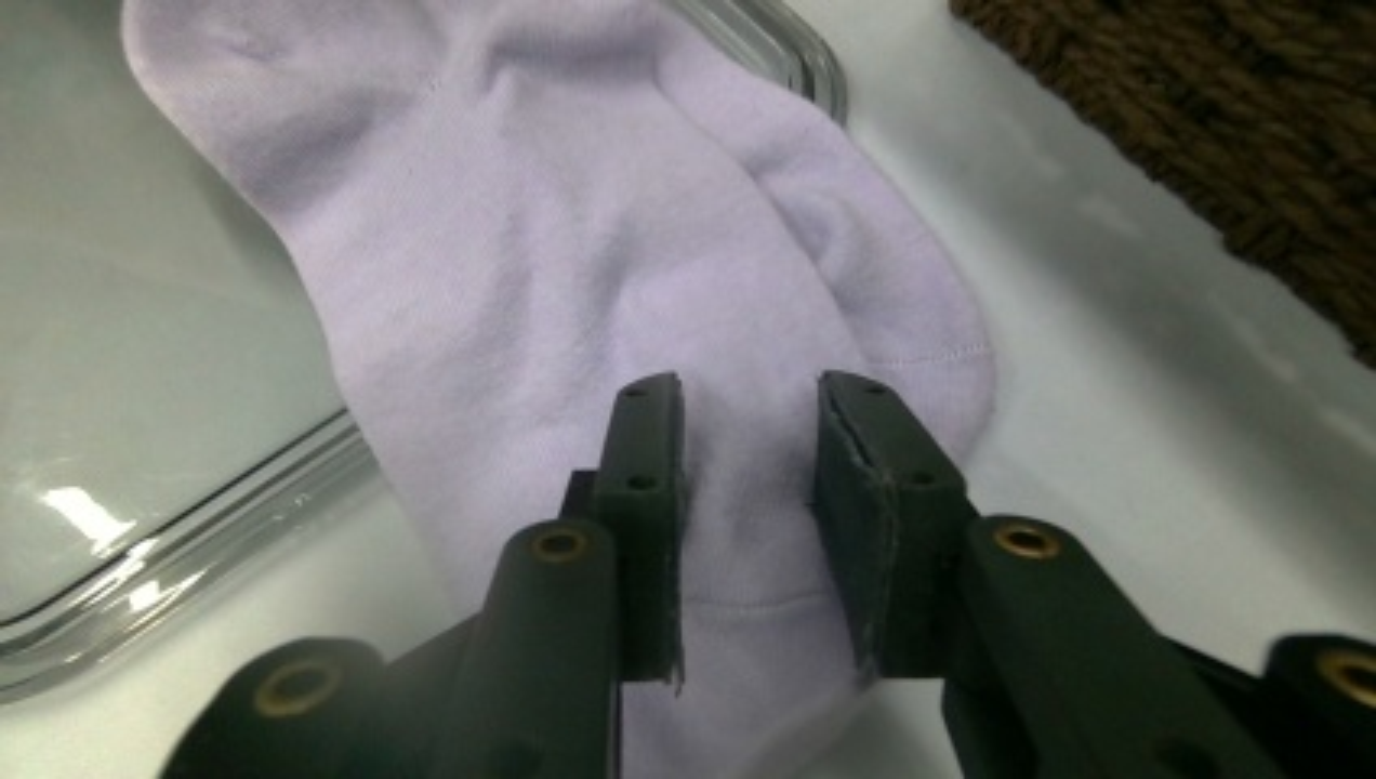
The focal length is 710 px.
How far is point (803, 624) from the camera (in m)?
0.089
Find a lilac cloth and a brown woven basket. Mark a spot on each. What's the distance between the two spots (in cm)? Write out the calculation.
Lilac cloth: pixel (569, 212), depth ~ 10.8 cm
Brown woven basket: pixel (1225, 86), depth ~ 11.5 cm
Difference across the image ~ 10.9 cm
Depth difference = 11.5 - 10.8 = 0.7 cm
Straight-line distance = sqrt(difference across the image**2 + depth difference**2) = sqrt(10.9**2 + 0.7**2) = 10.9 cm
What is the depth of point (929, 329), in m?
0.104
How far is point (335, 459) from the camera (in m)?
0.123
